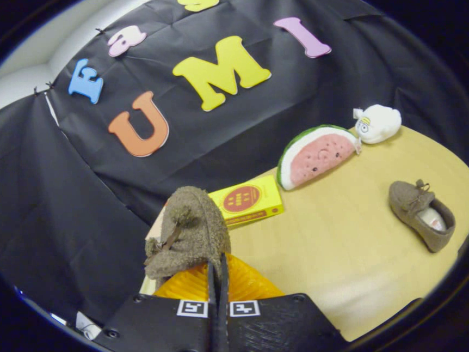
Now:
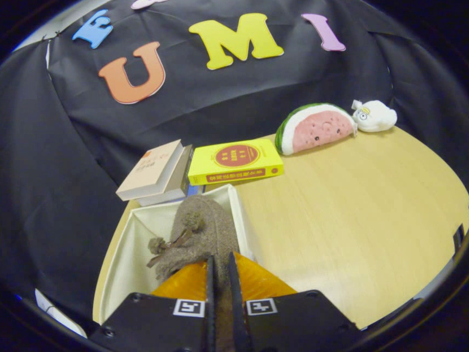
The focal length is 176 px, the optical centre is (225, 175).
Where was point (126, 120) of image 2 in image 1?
[145, 171]
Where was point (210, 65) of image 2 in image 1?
[205, 107]
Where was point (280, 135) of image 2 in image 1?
[279, 171]
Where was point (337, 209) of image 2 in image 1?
[331, 245]
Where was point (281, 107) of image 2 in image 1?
[280, 137]
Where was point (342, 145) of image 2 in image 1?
[346, 166]
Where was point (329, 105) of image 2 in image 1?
[324, 128]
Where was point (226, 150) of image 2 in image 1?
[232, 194]
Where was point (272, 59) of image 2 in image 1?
[262, 85]
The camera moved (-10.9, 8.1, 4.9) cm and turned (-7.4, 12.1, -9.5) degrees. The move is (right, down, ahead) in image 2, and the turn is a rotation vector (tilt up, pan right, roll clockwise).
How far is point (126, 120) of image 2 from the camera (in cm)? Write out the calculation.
In image 1: (145, 171)
Lens distortion: too large to triangulate
Depth: about 71.7 cm
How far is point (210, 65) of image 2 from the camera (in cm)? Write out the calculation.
In image 1: (205, 107)
Lens distortion: too large to triangulate
Depth: about 60.5 cm
